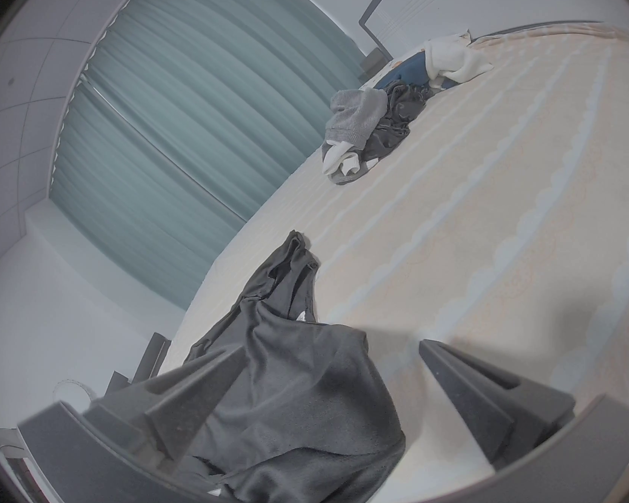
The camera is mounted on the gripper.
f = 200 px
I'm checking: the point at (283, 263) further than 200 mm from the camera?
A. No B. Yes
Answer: B
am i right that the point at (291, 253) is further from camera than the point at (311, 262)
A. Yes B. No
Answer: A
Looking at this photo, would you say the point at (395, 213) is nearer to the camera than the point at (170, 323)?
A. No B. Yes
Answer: B
